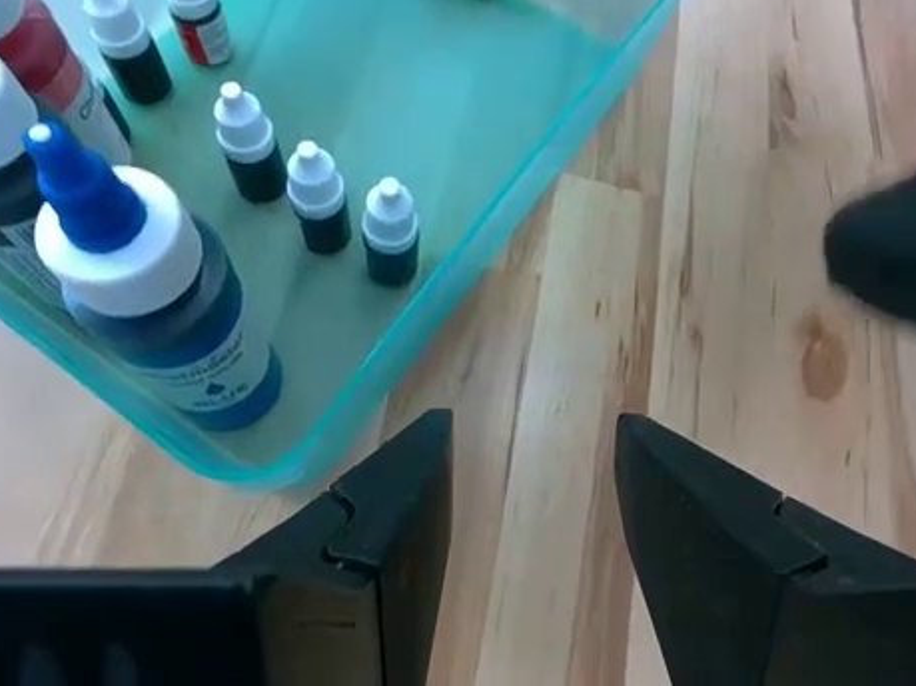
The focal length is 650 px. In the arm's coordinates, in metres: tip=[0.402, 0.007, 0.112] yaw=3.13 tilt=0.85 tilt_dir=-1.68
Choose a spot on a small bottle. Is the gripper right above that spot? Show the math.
Small bottle: at (392, 226)
Spot straight below the gripper: (484, 555)
Offset right in the image ≈ -0.034 m
Offset up in the image ≈ 0.094 m
Image right, in the arm's axes = (cos(yaw), sin(yaw)) = (cos(3.13), sin(3.13)) = (-1.000, 0.012)
Image up, in the arm's axes = (-sin(yaw), cos(yaw)) = (-0.012, -1.000)
Move = offset right × image right + offset up × image up = -0.034 × (-1.000, 0.012) + 0.094 × (-0.012, -1.000) = (0.033, -0.094) m
Goal = tip + move = (0.402, 0.007) + (0.033, -0.094) = (0.435, -0.087) m
Distance to move = √(0.033² + (-0.094)²) = 0.100 m
Lined up (within 0.02 m)? 0.100 ≥ 0.02, so no
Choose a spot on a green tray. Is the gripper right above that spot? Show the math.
Green tray: at (450, 84)
Spot straight below the gripper: (484, 555)
Offset right in the image ≈ -0.017 m
Offset up in the image ≈ 0.190 m
Image right, in the arm's axes = (cos(yaw), sin(yaw)) = (cos(3.13), sin(3.13)) = (-1.000, 0.012)
Image up, in the arm's axes = (-sin(yaw), cos(yaw)) = (-0.012, -1.000)
Move = offset right × image right + offset up × image up = -0.017 × (-1.000, 0.012) + 0.190 × (-0.012, -1.000) = (0.015, -0.190) m
Goal = tip + move = (0.402, 0.007) + (0.015, -0.190) = (0.417, -0.183) m
Distance to move = √(0.015² + (-0.190)²) = 0.191 m
Lined up (within 0.02 m)? 0.191 ≥ 0.02, so no
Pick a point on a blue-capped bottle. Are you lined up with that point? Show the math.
Blue-capped bottle: at (134, 256)
Spot straight below the gripper: (484, 555)
Offset right in the image ≈ -0.078 m
Offset up in the image ≈ 0.038 m
Image right, in the arm's axes = (cos(yaw), sin(yaw)) = (cos(3.13), sin(3.13)) = (-1.000, 0.012)
Image up, in the arm's axes = (-sin(yaw), cos(yaw)) = (-0.012, -1.000)
Move = offset right × image right + offset up × image up = -0.078 × (-1.000, 0.012) + 0.038 × (-0.012, -1.000) = (0.078, -0.039) m
Goal = tip + move = (0.402, 0.007) + (0.078, -0.039) = (0.480, -0.032) m
Distance to move = √(0.078² + (-0.039)²) = 0.087 m
Lined up (within 0.02 m)? 0.087 ≥ 0.02, so no
